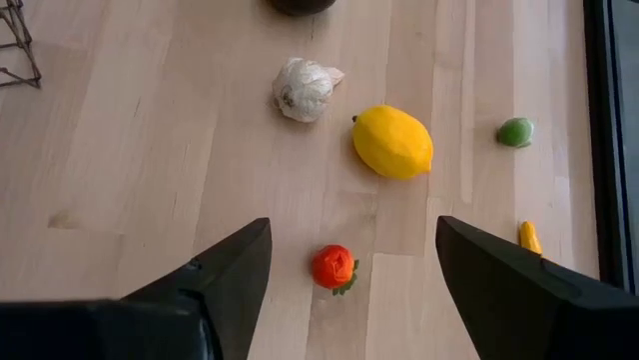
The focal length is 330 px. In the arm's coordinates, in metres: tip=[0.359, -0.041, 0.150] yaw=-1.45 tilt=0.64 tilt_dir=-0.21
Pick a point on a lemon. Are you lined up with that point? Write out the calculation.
Lemon: at (391, 142)
Where the gripper would land if lowered straight down: (286, 250)
Gap right in the picture: about 0.070 m
Gap up in the picture: about 0.077 m
Picture right, in the arm's axes = (cos(yaw), sin(yaw)) = (cos(-1.45), sin(-1.45)) = (0.121, -0.993)
Picture up, in the arm's axes = (-sin(yaw), cos(yaw)) = (0.993, 0.121)
Move = gap right * picture right + gap up * picture up = 0.070 * (0.121, -0.993) + 0.077 * (0.993, 0.121) = (0.085, -0.060) m
Goal = tip + move = (0.359, -0.041) + (0.085, -0.060) = (0.444, -0.101) m
Distance to move = sqrt(0.085^2 + (-0.060)^2) = 0.104 m
Lined up (within 0.02 m)? 0.104 >= 0.02, so no
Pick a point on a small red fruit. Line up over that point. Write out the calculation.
Small red fruit: at (334, 267)
Where the gripper would land if lowered straight down: (286, 250)
Gap right in the picture: about 0.031 m
Gap up in the picture: about -0.013 m
Picture right, in the arm's axes = (cos(yaw), sin(yaw)) = (cos(-1.45), sin(-1.45)) = (0.121, -0.993)
Picture up, in the arm's axes = (-sin(yaw), cos(yaw)) = (0.993, 0.121)
Move = gap right * picture right + gap up * picture up = 0.031 * (0.121, -0.993) + (-0.013) * (0.993, 0.121) = (-0.009, -0.032) m
Goal = tip + move = (0.359, -0.041) + (-0.009, -0.032) = (0.350, -0.073) m
Distance to move = sqrt((-0.009)^2 + (-0.032)^2) = 0.033 m
Lined up before the move (within 0.02 m)? 0.033 >= 0.02, so no
